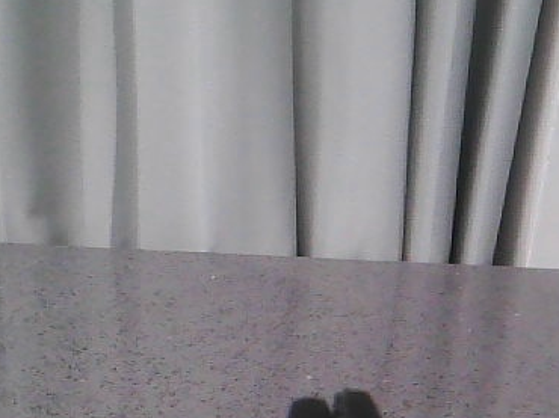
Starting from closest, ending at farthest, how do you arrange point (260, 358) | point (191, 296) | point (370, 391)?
point (370, 391) < point (260, 358) < point (191, 296)

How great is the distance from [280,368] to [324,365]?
0.033m

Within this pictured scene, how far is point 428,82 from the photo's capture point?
28.00 inches

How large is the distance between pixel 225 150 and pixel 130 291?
0.168 meters

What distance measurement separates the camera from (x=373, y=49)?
70.0 centimetres

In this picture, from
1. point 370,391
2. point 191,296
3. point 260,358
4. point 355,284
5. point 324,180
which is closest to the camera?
point 370,391

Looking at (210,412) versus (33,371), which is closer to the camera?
(210,412)

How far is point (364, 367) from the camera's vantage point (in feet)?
1.768

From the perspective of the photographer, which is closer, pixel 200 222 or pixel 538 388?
pixel 538 388

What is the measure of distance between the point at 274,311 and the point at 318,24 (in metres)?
0.280

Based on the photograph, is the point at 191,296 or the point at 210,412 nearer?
the point at 210,412

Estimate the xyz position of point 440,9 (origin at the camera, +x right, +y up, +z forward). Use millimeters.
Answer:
(150, 185, 690)

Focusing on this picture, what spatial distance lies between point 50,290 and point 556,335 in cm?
43.2

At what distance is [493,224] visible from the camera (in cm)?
75.8

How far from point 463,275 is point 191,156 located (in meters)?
0.298

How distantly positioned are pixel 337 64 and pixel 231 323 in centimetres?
27.7

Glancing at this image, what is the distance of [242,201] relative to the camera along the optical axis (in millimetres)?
745

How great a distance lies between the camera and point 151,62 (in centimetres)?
73.6

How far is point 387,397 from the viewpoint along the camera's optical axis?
0.500 meters

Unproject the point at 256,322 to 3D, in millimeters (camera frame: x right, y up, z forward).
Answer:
(-19, -93, 607)

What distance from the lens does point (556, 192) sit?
739mm

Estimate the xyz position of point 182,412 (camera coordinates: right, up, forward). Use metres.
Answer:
(-0.062, -0.131, 0.476)

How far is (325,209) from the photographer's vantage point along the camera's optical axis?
2.497ft
